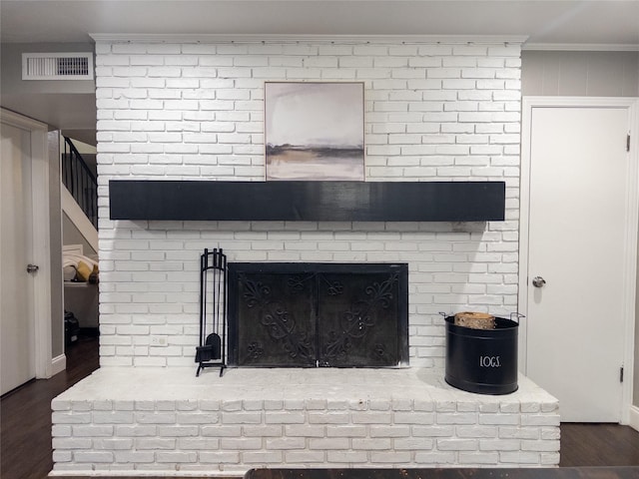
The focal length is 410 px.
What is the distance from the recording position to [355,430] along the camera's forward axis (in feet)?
7.36

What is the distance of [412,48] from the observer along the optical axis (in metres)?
2.71

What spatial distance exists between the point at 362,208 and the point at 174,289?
1.36m

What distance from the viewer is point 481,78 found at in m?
2.71

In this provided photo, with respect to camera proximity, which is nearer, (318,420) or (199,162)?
(318,420)

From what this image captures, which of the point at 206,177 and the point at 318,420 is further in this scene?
the point at 206,177

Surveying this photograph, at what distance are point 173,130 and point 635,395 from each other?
358cm

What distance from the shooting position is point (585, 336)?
2824mm

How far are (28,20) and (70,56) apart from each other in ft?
1.07

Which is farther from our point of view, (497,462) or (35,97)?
(35,97)

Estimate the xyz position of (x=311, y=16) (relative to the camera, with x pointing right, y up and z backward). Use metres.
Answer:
(-0.05, 1.31, -2.42)

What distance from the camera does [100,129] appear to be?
270 cm

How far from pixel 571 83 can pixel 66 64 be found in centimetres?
343

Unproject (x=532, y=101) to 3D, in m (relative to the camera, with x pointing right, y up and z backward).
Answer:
(1.44, 0.93, -2.78)

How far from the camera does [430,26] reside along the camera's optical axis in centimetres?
254

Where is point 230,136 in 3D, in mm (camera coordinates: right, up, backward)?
(-588, 680, -2709)

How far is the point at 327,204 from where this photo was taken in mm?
2555

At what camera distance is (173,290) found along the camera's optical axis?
2740 millimetres

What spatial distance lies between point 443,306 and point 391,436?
2.99 feet

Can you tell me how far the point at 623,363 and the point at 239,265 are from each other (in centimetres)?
270

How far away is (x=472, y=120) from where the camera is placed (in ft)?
8.91
